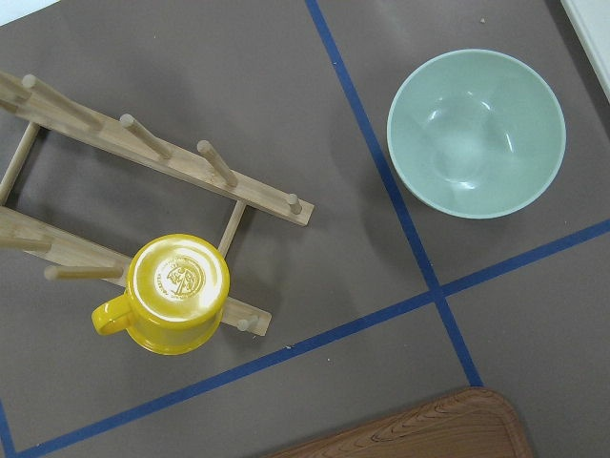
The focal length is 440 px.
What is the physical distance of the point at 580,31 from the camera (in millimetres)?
392

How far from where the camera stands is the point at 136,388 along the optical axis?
388 millimetres

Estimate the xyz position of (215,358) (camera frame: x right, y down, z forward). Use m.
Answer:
(-0.078, 0.111, 0.387)

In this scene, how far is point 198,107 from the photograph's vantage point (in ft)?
1.36

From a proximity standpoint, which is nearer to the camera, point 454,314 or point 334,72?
point 454,314

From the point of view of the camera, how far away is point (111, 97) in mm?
422

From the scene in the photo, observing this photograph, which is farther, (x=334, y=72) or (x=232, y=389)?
(x=334, y=72)

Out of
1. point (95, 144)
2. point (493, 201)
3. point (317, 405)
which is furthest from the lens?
point (95, 144)

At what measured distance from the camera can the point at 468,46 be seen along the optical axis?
0.41m

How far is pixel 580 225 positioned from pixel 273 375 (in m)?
0.29

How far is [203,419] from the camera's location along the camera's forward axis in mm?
381

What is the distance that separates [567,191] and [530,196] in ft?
0.26

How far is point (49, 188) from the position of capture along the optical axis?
1.358 ft

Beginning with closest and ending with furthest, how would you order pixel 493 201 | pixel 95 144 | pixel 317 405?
pixel 493 201 → pixel 317 405 → pixel 95 144

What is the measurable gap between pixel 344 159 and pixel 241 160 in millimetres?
94

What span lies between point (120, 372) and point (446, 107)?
366mm

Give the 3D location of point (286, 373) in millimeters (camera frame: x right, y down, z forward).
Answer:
(-16, 123, 381)

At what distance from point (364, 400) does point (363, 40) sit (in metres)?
0.32

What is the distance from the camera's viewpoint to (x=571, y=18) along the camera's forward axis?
39.8 cm

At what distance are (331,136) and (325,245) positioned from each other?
0.326ft

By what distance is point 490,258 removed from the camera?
382 mm

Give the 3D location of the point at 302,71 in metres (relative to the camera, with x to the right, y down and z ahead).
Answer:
(-0.002, -0.149, 0.414)

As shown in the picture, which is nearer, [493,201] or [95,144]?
[493,201]
